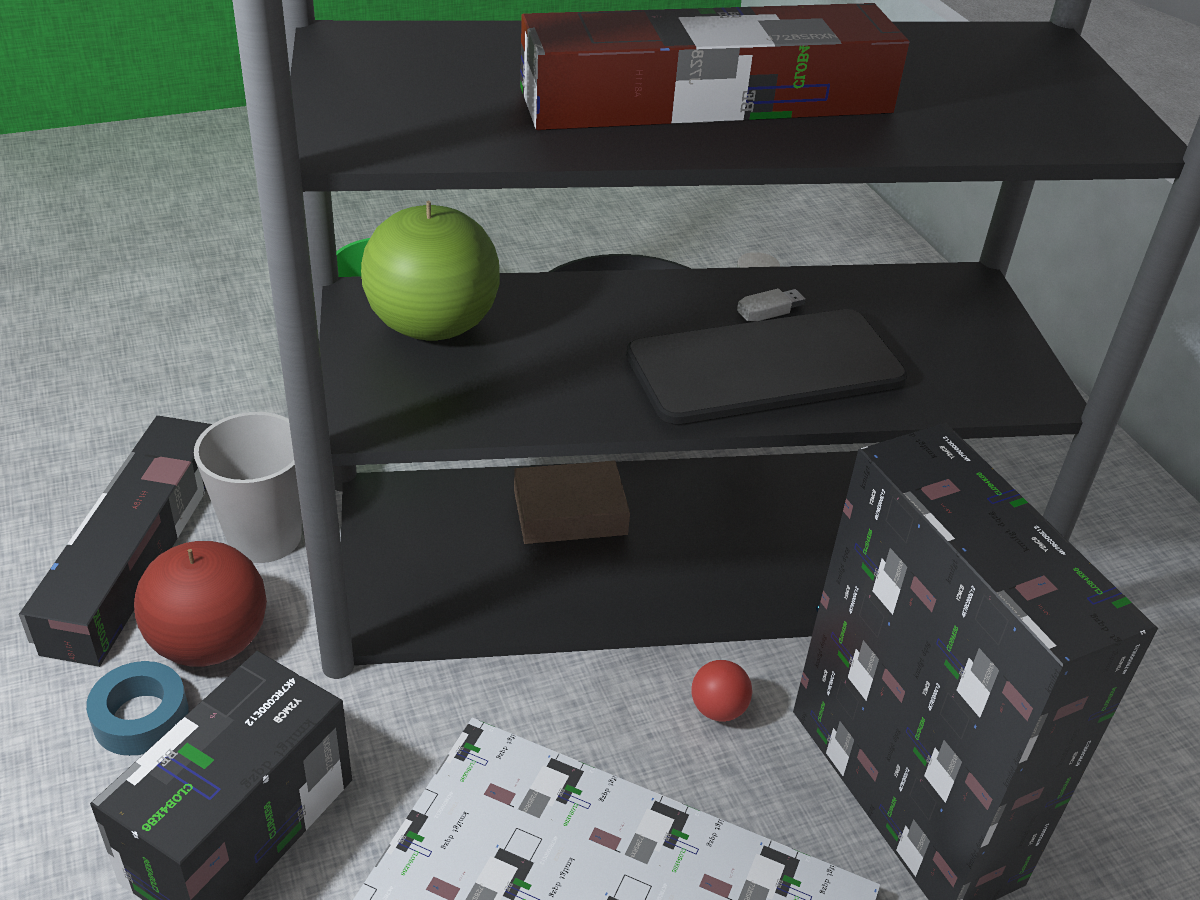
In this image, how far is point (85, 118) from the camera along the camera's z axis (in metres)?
1.295

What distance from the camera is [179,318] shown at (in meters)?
1.061

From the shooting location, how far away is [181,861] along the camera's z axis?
0.611 meters

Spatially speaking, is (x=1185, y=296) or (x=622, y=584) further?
(x=1185, y=296)

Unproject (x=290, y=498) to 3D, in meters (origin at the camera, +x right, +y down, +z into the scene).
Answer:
(-0.200, 0.031, 0.831)

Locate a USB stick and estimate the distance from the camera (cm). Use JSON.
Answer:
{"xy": [769, 304], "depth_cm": 79.7}

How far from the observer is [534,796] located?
722 millimetres

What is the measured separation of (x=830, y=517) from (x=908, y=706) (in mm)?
259

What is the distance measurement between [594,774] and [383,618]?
0.579 feet

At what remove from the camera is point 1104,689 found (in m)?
0.585

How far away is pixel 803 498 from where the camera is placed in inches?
36.44

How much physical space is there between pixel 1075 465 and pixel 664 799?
0.309 m

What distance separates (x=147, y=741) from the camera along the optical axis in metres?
0.737

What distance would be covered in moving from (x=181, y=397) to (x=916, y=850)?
626mm

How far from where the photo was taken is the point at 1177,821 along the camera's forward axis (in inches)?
29.41

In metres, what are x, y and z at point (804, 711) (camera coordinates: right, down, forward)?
(0.123, 0.158, 0.776)

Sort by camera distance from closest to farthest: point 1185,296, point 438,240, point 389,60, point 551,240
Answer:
1. point 389,60
2. point 438,240
3. point 1185,296
4. point 551,240

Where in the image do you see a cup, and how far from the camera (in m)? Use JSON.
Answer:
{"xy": [252, 503], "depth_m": 0.814}

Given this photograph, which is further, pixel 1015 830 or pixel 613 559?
pixel 613 559
